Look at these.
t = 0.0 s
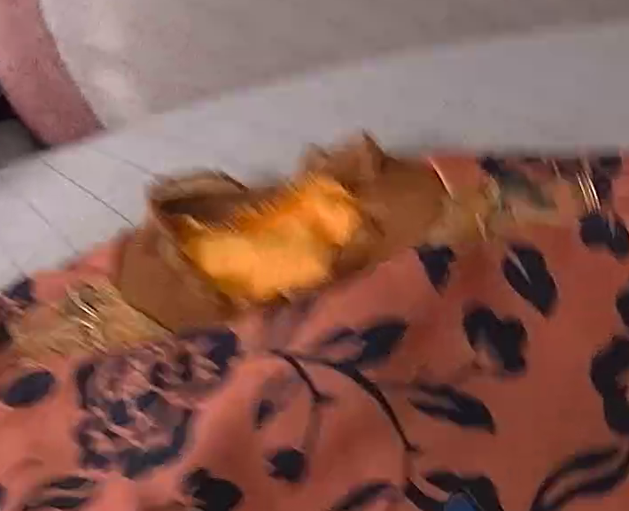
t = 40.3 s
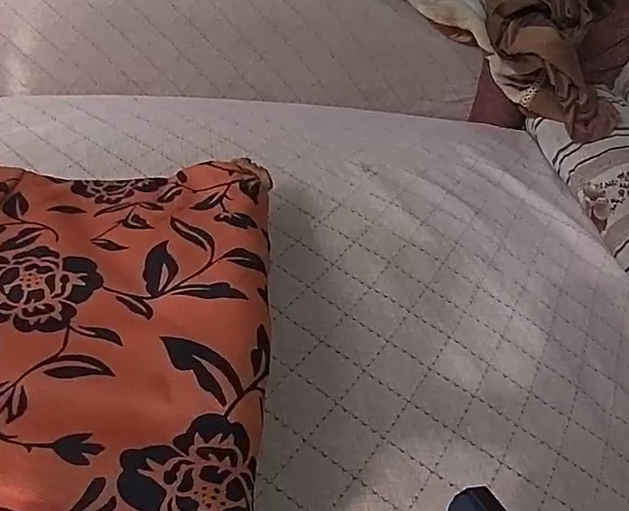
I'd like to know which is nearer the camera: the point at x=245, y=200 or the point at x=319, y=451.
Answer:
The point at x=319, y=451.
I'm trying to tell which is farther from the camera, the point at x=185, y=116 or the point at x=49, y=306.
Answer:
The point at x=185, y=116.
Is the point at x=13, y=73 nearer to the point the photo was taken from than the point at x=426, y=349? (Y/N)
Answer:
N.
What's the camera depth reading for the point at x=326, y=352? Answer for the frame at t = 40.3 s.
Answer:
35.9 centimetres.
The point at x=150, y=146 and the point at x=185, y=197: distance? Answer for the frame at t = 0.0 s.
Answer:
12.7 centimetres.
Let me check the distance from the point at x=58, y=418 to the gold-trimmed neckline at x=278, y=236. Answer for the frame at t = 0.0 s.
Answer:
11.9 centimetres.
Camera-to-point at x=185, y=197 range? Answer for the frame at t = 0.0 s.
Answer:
25.9 centimetres.
